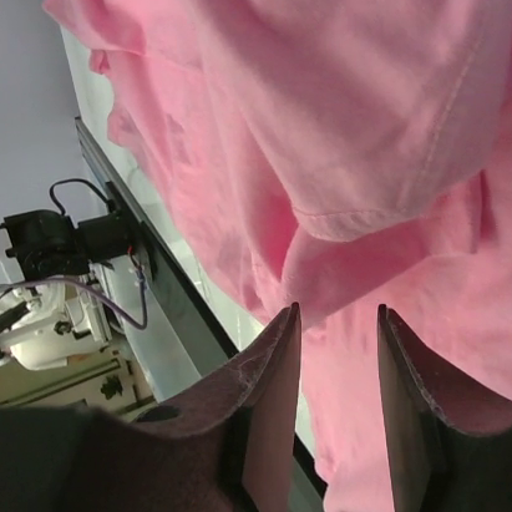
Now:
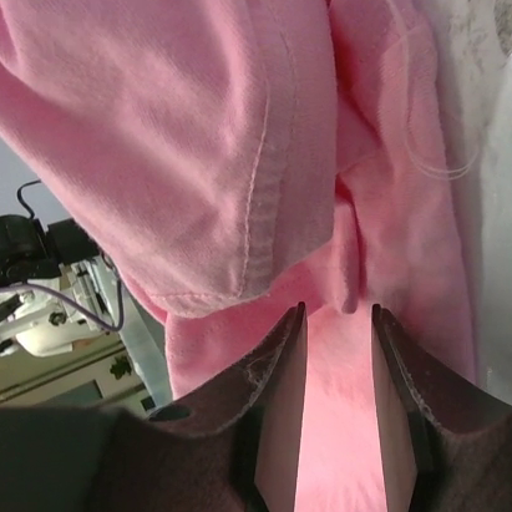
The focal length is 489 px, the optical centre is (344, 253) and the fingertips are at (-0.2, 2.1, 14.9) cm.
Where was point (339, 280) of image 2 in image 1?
[463, 221]
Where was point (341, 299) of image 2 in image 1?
[463, 241]
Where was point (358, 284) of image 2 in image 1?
[480, 226]
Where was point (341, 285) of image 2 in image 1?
[465, 226]
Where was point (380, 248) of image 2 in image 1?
[509, 189]
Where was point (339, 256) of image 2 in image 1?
[463, 199]
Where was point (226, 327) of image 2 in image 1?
[340, 268]
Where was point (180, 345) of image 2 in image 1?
[297, 284]
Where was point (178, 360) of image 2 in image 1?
[294, 299]
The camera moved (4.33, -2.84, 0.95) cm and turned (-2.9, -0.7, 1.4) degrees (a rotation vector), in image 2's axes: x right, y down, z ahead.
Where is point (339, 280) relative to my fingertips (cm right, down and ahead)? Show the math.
In image 1: (463, 221)
Lens distortion: small
Corrected for the turn = (463, 221) rotated by (2.9, 0.7, -1.4) degrees = (469, 193)
Disparity in x = 469 - 339 = 130 px
Pixels from centre = 469 - 344 = 125 px
Depth = (focal length * move right - pixels from centre * move ahead) / disparity = (489 * 4.33 - 125 * 0.95) / 130 = (2117.37 - 118.75) / 130 = 1998.62 / 130 = 15.4 cm
Right of the camera = (x - centre x) * depth / focal length = (339 - 344) * 15.4 / 489 = -0.2 cm
Down from the camera = (y - centre y) * depth / focal length = (280 - 253) * 15.4 / 489 = 0.9 cm
From the fingertips = (right, down, depth) - fingertips = (-0.2, 0.9, 15.4) - (-0.2, 2.1, 14.9) = (0.0, -1.2, 0.5) cm
Between the fingers? maybe
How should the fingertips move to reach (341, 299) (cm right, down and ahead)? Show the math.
In image 1: (463, 241)
Lens distortion: small
Corrected for the turn = (463, 241) rotated by (2.9, 0.7, -1.4) degrees = (469, 213)
Disparity in x = 469 - 341 = 128 px
Pixels from centre = 469 - 344 = 125 px
Depth = (focal length * move right - pixels from centre * move ahead) / disparity = (489 * 4.33 - 125 * 0.95) / 128 = (2117.37 - 118.75) / 128 = 1998.62 / 128 = 15.6 cm
Right of the camera = (x - centre x) * depth / focal length = (341 - 344) * 15.6 / 489 = -0.1 cm
Down from the camera = (y - centre y) * depth / focal length = (299 - 253) * 15.6 / 489 = 1.5 cm
From the fingertips = (right, down, depth) - fingertips = (-0.1, 1.5, 15.6) - (-0.2, 2.1, 14.9) = (0.1, -0.6, 0.7) cm
Between the fingers? maybe
